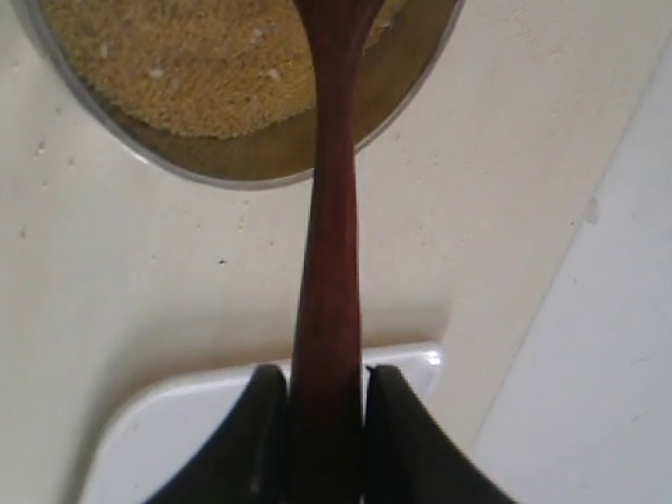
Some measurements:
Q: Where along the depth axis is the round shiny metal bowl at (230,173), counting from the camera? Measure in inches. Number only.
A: 7.2
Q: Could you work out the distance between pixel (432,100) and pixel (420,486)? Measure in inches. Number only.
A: 10.7
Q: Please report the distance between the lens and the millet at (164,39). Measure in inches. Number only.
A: 6.8
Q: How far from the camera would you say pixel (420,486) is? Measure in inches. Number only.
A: 3.1
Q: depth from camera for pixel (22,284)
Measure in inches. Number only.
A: 8.9
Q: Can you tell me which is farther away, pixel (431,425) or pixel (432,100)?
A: pixel (432,100)
